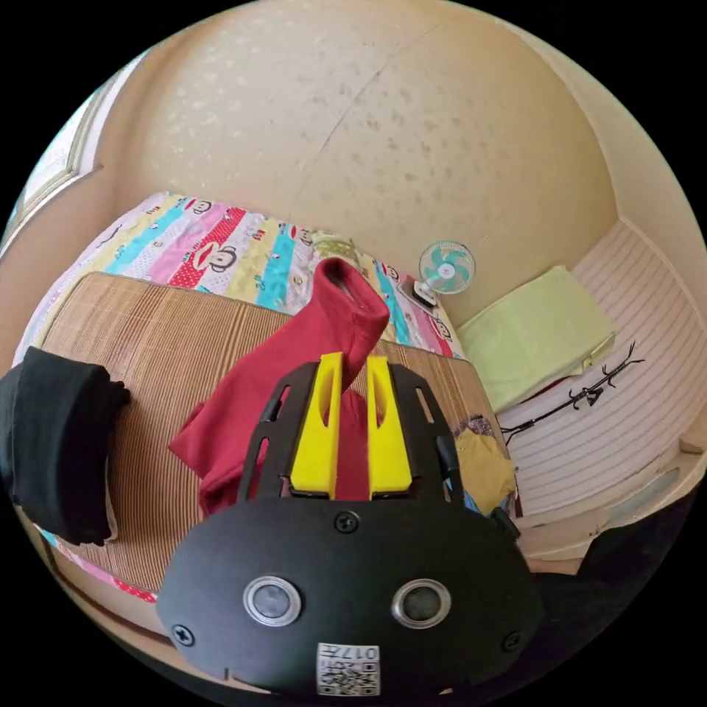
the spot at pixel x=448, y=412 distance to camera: 90 cm
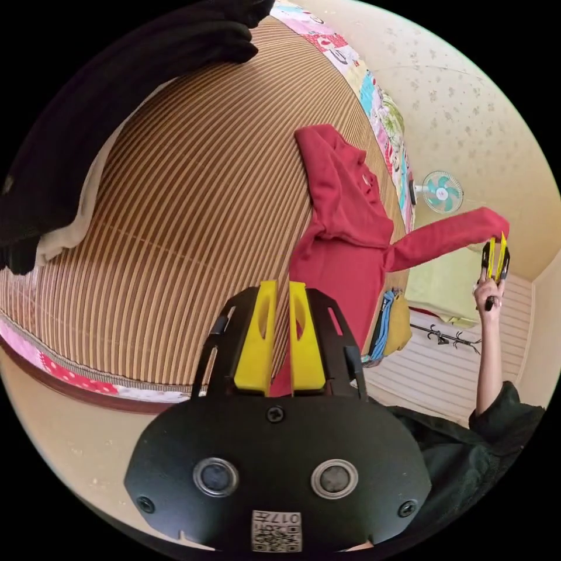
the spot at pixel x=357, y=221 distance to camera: 40 cm
